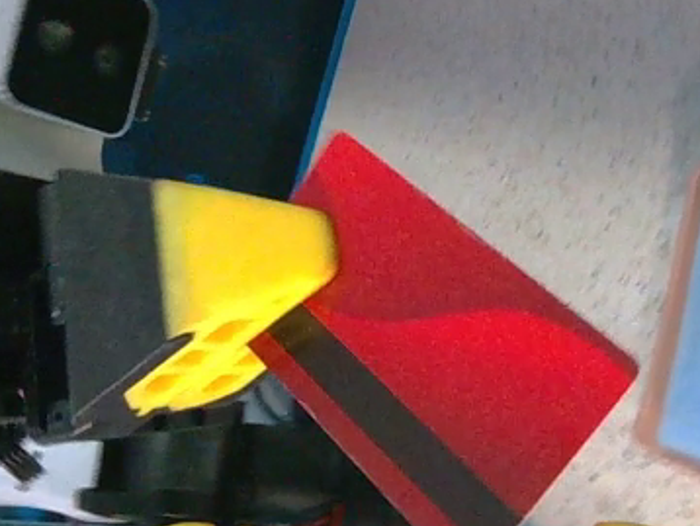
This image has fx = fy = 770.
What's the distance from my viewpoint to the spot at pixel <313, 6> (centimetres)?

75 cm

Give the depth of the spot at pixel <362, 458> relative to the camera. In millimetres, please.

161 mm

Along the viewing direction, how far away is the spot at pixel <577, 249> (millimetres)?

334 mm

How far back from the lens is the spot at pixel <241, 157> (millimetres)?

764 mm

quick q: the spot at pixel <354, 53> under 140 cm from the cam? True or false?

true

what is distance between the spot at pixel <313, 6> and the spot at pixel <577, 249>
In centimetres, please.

50 cm

